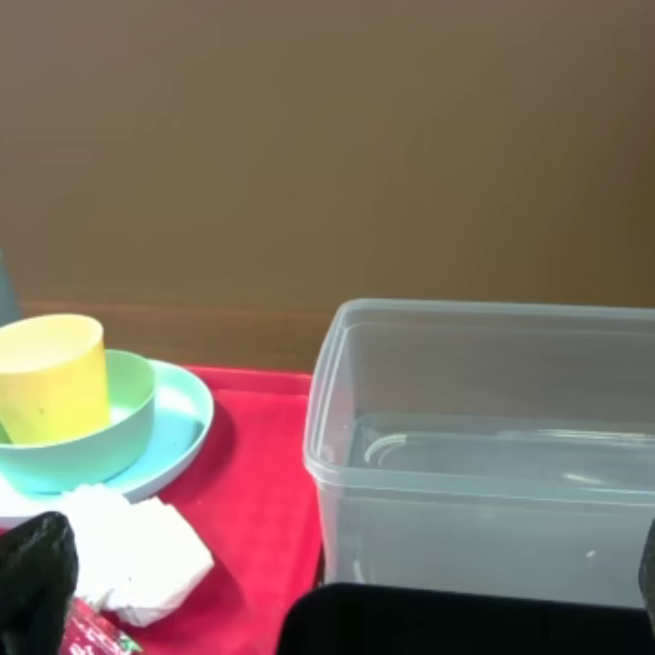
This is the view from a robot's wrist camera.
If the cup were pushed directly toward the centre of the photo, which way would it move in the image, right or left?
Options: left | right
right
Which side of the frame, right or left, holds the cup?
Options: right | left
left
